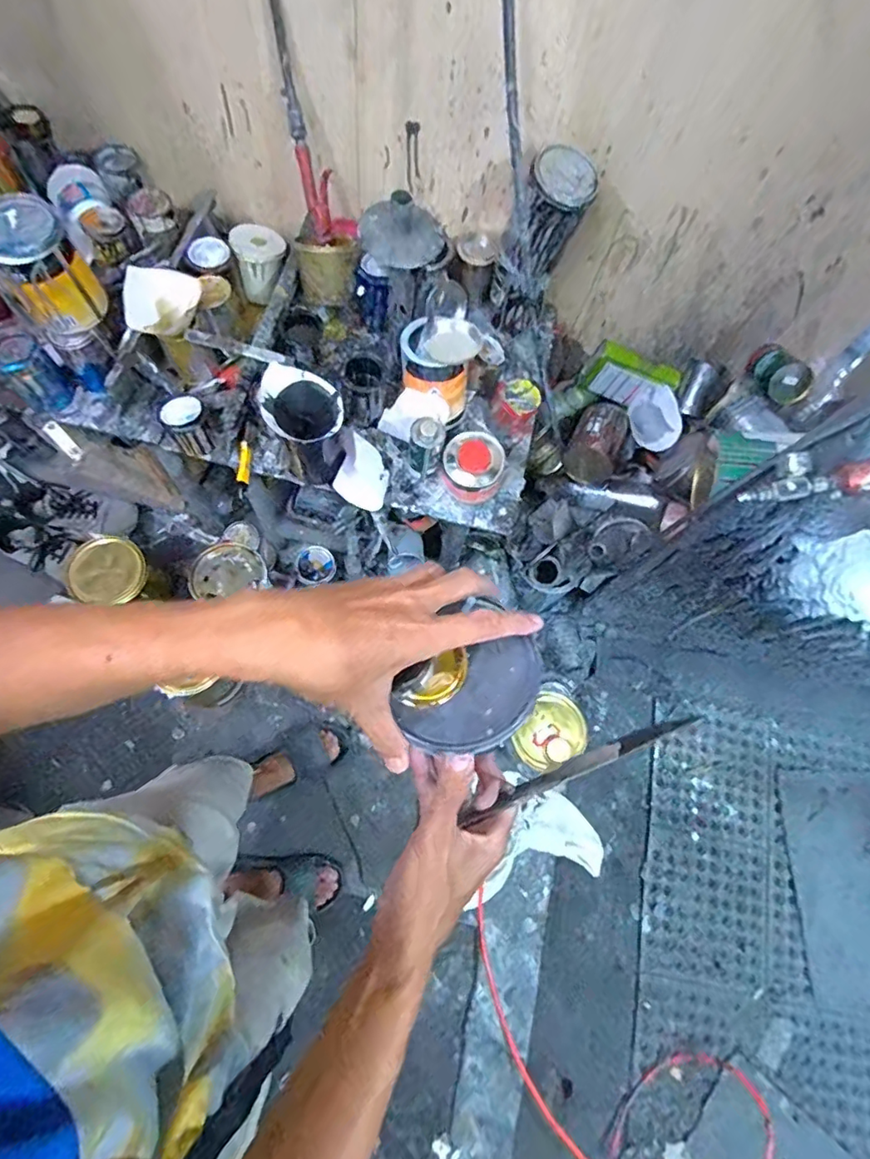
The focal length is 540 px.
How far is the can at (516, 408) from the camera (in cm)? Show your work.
Opposite edges: (516, 378), (516, 439)
True size ≈ 10.7 cm
Size in pixels = 439 - 378 = 61 px
Depth = focal length * true size / size in pixels = 540 * 10.7 / 61 = 94.7 cm
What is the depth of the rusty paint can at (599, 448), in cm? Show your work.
Opposite edges: (612, 403), (578, 484)
True size ≈ 18.7 cm
Size in pixels = sqrt((612 - 578)^2 + (484 - 403)^2) = 88 px
Depth = focal length * true size / size in pixels = 540 * 18.7 / 88 = 114.8 cm
